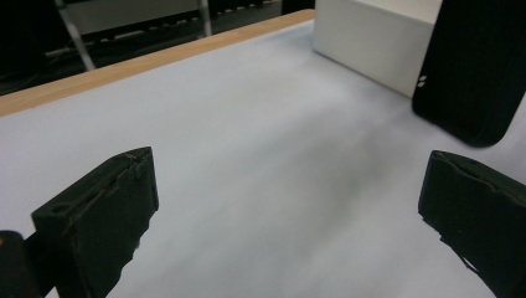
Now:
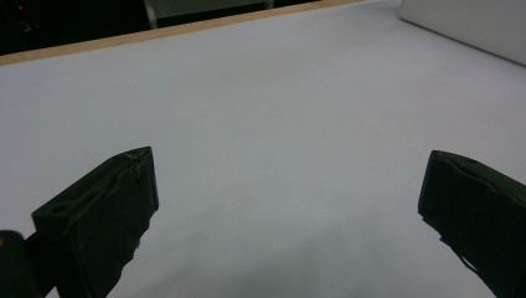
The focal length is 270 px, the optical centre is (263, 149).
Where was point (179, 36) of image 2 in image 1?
[79, 95]
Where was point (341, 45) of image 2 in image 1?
[254, 91]
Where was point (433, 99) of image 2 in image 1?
[338, 155]
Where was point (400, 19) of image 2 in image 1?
[314, 51]
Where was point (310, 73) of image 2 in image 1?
[220, 135]
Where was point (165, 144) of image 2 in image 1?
hidden
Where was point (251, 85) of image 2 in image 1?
[155, 159]
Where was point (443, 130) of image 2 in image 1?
[344, 195]
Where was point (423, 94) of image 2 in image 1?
[329, 149]
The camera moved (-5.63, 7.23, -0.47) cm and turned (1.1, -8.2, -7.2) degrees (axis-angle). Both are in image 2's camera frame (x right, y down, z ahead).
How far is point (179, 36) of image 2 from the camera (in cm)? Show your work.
Same point in image 1: (79, 95)
Lens distortion: small
Without the rotation = (79, 95) rotated by (-1.1, 8.2, 7.2) degrees = (138, 86)
Parallax in y = 86 - 36 = 50 px
Pixels from centre = 86 - 149 = -63 px
Depth = (focal length * move down - pixels from centre * move ahead) / parallax = (270 * 7.23 - (-63) * (-0.47)) / 50 = (1952.1 - 29.61) / 50 = 1922.49 / 50 = 38.4 cm
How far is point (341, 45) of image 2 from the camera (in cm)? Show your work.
Same point in image 1: (254, 91)
Lens distortion: small
Without the rotation = (254, 91) rotated by (-1.1, 8.2, 7.2) degrees = (300, 98)
Parallax in y = 98 - 45 = 53 px
Pixels from centre = 98 - 149 = -51 px
Depth = (focal length * move down - pixels from centre * move ahead) / parallax = (270 * 7.23 - (-51) * (-0.47)) / 53 = (1952.1 - 23.97) / 53 = 1928.13 / 53 = 36.4 cm
